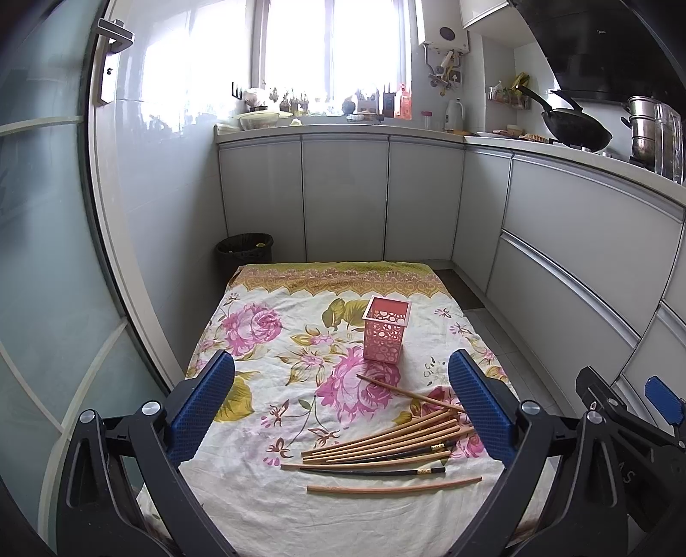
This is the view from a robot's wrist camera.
How broad is the pink perforated holder? The pink perforated holder has a width of 6.8 cm.
Figure out the length of the pink perforated holder. At full length, the pink perforated holder measures close to 12.0 cm.
Compute the depth of the pink perforated holder in camera coordinates. The distance from the camera to the pink perforated holder is 45.2 cm.
